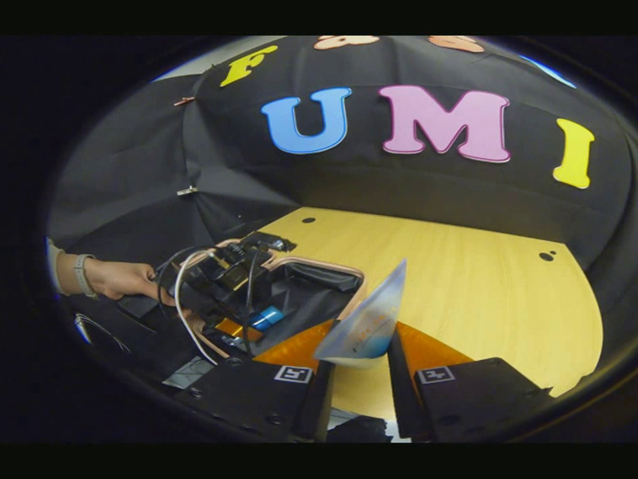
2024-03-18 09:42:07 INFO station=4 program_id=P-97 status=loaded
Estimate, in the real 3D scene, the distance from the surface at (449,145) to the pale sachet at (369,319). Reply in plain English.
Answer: About 59.0 cm apart.
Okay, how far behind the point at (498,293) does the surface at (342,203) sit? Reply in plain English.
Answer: The surface at (342,203) is farther by 45.2 cm.
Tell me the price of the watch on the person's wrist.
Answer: Can't tell from the photo.
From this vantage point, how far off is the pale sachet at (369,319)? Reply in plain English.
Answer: Its depth is about 10.9 cm.
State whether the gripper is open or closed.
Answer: The gripper is closed on a pale object.
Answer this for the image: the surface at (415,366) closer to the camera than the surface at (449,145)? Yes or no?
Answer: Yes.
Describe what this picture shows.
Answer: A gripper with orange and black fingers holds a pale, shiny object above a light wooden table, with a person's arm and a second device with cables at the left and colourful letters on a black backdrop behind.
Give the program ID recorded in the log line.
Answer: P-97
